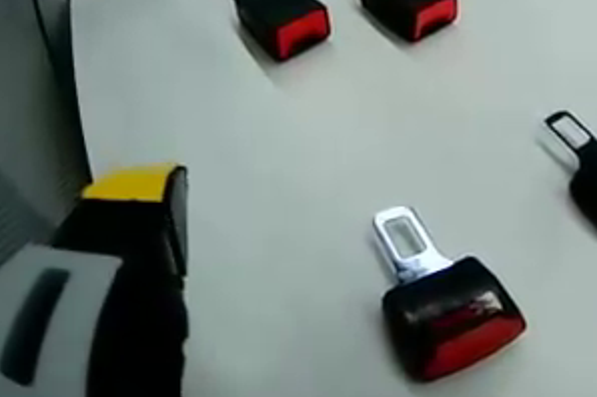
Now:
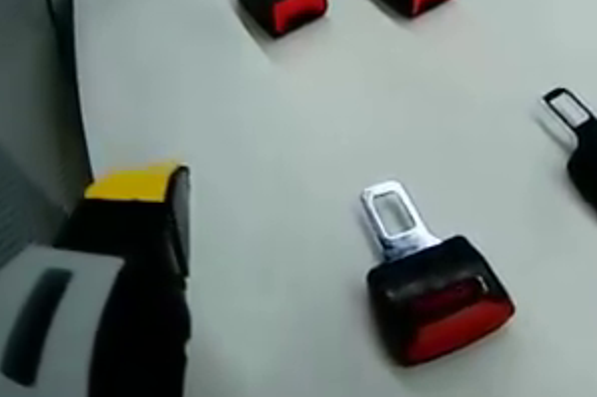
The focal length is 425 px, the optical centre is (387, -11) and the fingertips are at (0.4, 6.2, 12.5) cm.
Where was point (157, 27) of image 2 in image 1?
[156, 47]
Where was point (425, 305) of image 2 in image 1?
[441, 325]
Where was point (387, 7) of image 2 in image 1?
[389, 31]
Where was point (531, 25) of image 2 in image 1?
[530, 47]
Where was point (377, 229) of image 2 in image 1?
[390, 253]
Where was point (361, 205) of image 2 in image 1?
[373, 230]
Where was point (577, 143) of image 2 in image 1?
[579, 164]
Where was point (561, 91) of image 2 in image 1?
[563, 114]
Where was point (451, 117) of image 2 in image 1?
[456, 140]
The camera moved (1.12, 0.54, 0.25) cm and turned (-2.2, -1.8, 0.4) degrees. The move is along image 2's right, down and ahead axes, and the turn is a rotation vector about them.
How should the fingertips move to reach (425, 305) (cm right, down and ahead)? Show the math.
Match in image 1: (441, 325)
Lens distortion: too large to triangulate
Depth ~ 12.4 cm
Right of the camera ~ 1.4 cm
Down from the camera ~ 11.6 cm
Offset = (right, down, depth) - fingertips = (1.4, 11.6, 12.4) - (0.4, 6.2, 12.5) = (1.0, 5.4, -0.1) cm
Is that point where the fingertips would close? no
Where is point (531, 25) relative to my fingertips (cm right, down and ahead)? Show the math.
Match in image 1: (530, 47)
Lens distortion: small
Corrected for the turn = (530, 47) rotated by (2.2, 1.8, -0.4) degrees = (545, 30)
Disparity in x = 545 - 531 = 14 px
Pixels from centre = 545 - 387 = 158 px
Depth = (focal length * move right - pixels from centre * move ahead) / disparity = (425 * 1.12 - 158 * 0.25) / 14 = (476 - 39.5) / 14 = 436.5 / 14 = 31.2 cm
Right of the camera ~ 11.1 cm
Down from the camera ~ 2.7 cm
Offset = (right, down, depth) - fingertips = (11.1, 2.7, 31.2) - (0.4, 6.2, 12.5) = (10.7, -3.5, 18.7) cm
Is that point where the fingertips would close? no
